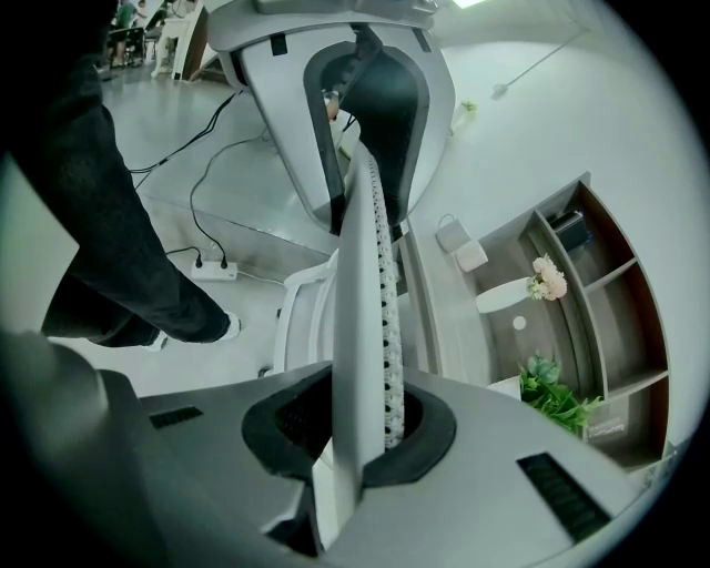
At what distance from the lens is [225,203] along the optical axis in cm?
58.4

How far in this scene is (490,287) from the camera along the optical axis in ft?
1.851

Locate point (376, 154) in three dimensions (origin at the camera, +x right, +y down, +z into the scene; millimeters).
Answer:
(13, -82, 94)

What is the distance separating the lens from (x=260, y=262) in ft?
2.654

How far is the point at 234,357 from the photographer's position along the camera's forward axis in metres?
0.601

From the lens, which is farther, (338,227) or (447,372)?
(447,372)

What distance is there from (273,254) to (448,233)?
2.502 feet

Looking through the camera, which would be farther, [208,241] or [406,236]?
[208,241]

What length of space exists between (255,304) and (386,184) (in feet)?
2.816

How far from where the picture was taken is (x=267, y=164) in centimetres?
80.7

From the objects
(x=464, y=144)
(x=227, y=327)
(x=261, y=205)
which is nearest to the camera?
(x=227, y=327)

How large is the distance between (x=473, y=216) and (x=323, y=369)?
0.946 metres

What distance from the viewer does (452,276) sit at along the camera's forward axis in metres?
0.459

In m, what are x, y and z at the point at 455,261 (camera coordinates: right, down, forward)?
(0.345, -0.067, 0.531)

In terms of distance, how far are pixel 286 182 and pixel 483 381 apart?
1.223m

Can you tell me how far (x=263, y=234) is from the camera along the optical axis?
661 mm

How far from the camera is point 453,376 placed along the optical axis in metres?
0.284

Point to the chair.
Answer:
[317, 314]
